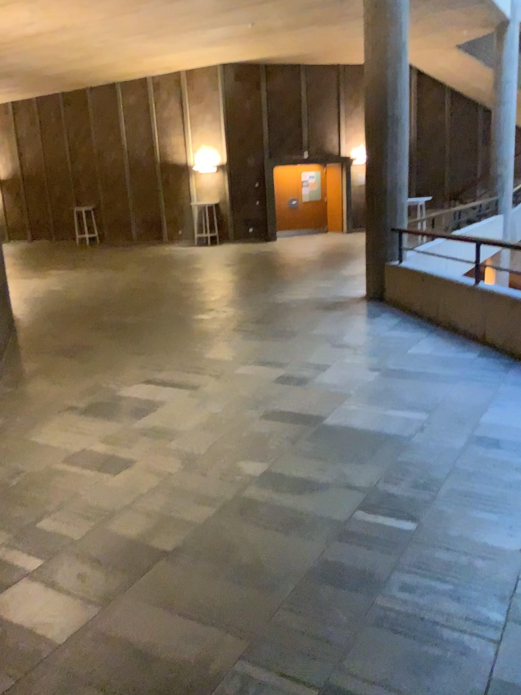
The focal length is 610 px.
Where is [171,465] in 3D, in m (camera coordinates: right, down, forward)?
(-0.52, 0.69, 3.56)

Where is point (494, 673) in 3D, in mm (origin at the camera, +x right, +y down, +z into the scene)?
(748, 1044, 1985)

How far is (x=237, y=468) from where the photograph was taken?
3477 mm

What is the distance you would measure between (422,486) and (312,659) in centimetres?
132

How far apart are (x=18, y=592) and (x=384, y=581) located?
1.47 m

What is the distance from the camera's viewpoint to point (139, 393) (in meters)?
4.80

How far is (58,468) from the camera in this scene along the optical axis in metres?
3.60

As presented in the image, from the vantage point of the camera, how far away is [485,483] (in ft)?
10.4

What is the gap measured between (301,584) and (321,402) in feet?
6.77

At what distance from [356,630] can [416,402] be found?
235 centimetres

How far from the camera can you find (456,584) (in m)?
2.41

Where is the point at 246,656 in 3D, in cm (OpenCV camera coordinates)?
(-5, 105, 211)

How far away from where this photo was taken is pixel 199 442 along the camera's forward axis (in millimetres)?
3853

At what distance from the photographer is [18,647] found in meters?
2.18

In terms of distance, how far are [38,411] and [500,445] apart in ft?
10.5

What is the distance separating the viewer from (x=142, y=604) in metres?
2.40

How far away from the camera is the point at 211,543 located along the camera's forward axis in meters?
2.77

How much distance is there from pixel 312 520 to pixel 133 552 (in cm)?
83
